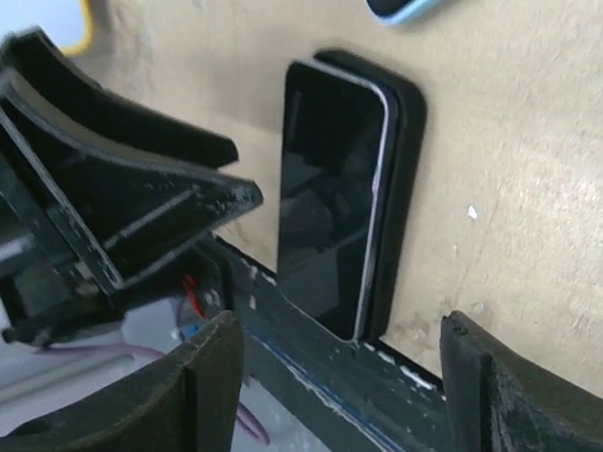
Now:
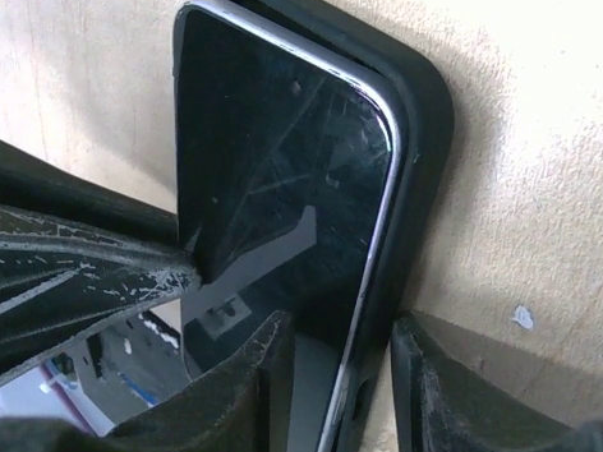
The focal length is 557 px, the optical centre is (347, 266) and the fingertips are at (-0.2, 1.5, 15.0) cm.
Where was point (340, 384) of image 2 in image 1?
[367, 270]
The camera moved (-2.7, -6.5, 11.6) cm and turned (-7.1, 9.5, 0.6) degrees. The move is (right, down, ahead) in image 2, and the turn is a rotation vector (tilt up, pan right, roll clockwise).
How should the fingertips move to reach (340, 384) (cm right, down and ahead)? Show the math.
Same point in image 1: (367, 270)
Lens distortion: small
With the camera's turn undone = (367, 270) rotated by (7.1, -9.5, -0.6) degrees = (274, 201)
Disparity in y = 201 - 384 = -183 px
Pixels from centre = 201 - 266 = -65 px
Depth = (focal length * move down - pixels from centre * move ahead) / disparity = (557 * (-6.5) - (-65) * 11.6) / (-183) = (-3620.5 - (-754)) / (-183) = -2866.5 / (-183) = 15.7 cm
Right of the camera = (x - centre x) * depth / focal length = (340 - 347) * 15.7 / 557 = -0.2 cm
Down from the camera = (y - centre y) * depth / focal length = (384 - 266) * 15.7 / 557 = 3.3 cm
Offset = (right, down, depth) - fingertips = (-0.2, 3.3, 15.7) - (-0.2, 1.5, 15.0) = (0.0, 1.8, 0.7) cm
Would the fingertips close on that exact spot? maybe
